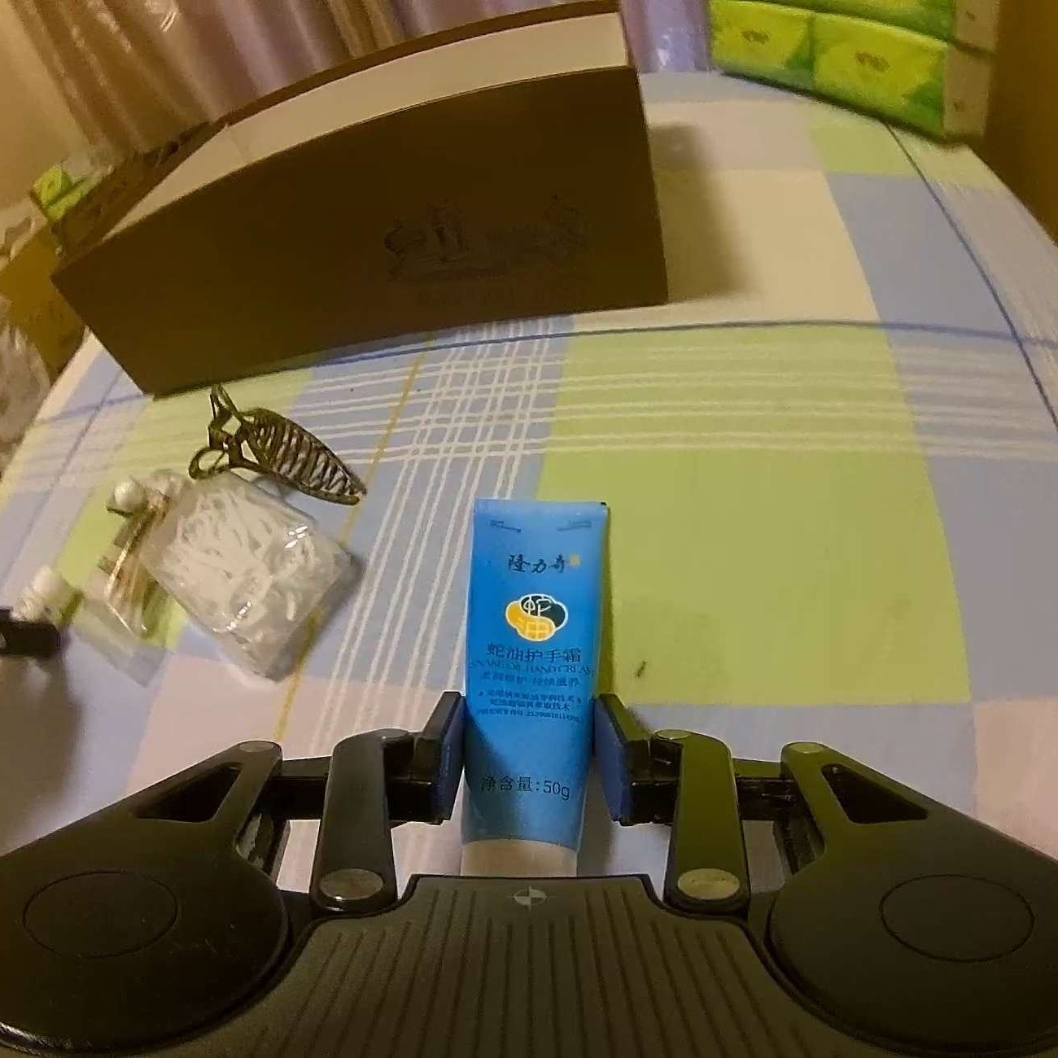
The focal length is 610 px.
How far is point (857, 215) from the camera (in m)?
0.276
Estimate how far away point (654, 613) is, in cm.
18.8
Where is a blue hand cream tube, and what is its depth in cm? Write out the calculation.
Pixel: (535, 652)
Edges: (464, 684), (596, 691)
Size in the image = √((596 - 464)² + (691 - 684)²) = 132 px
True size ≈ 3.0 cm
Depth = focal length × true size / size in the image = 610 × 3.0 / 132 = 13.9 cm
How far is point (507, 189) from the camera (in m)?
0.217
